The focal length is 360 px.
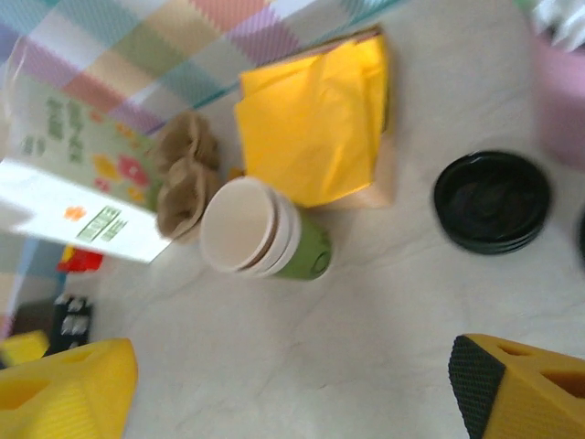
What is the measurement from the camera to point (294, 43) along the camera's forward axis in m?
0.573

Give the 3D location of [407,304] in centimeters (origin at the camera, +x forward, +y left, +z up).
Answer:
(36.0, -12.0, -8.4)

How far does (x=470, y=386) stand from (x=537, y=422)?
22 mm

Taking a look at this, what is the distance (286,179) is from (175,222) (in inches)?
8.13

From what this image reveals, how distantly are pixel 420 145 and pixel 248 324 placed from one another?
30.5cm

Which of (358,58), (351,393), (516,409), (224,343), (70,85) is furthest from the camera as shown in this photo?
(70,85)

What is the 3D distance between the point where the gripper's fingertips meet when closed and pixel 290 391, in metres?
0.353

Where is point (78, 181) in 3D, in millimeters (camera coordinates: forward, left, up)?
(458, 270, 50)

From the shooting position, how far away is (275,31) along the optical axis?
0.553m

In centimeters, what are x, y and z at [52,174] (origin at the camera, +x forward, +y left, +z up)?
(43.2, 28.6, 5.6)

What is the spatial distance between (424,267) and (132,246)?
1.474ft

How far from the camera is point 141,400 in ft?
1.792

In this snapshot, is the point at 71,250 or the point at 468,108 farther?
the point at 71,250

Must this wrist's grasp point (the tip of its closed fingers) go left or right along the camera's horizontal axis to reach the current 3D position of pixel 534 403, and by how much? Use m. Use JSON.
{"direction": "right", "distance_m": 0.042}

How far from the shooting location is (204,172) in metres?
0.508

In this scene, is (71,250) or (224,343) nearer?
(224,343)

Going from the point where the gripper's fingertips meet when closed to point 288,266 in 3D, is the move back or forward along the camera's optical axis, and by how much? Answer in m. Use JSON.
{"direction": "forward", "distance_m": 0.255}

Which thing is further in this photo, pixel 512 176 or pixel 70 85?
pixel 70 85

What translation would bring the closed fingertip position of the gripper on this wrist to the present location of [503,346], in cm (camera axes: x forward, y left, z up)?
(-1.1, -4.8, 0.6)

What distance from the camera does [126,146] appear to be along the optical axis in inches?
23.13

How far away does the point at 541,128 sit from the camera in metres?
0.301

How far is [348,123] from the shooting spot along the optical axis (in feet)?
1.320

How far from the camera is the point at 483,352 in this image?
0.258 ft

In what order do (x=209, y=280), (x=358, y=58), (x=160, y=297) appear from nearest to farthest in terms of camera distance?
(x=358, y=58) → (x=209, y=280) → (x=160, y=297)

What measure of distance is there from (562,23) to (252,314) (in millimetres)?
408

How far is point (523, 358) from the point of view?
7.4 cm

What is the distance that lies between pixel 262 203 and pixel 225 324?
0.244 metres
